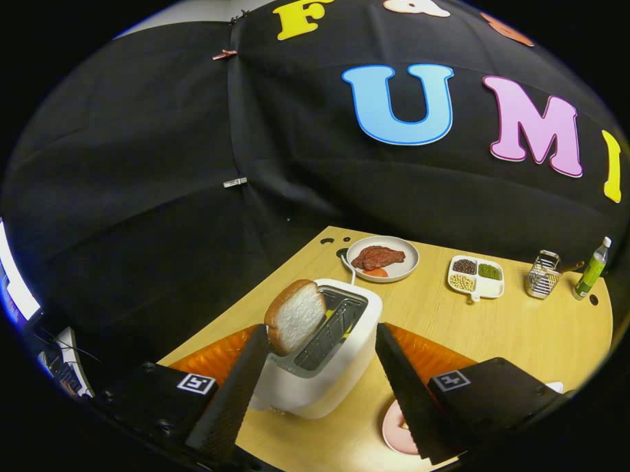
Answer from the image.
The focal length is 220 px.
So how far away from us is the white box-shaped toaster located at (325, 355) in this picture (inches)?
approx. 8 in

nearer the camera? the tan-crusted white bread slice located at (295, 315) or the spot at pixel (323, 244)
the tan-crusted white bread slice located at (295, 315)

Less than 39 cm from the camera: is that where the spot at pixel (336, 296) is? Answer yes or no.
yes

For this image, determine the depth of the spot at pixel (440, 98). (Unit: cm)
approx. 44 cm

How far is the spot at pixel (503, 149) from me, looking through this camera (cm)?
approx. 42 cm

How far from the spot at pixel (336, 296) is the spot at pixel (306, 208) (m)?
approx. 0.66 m

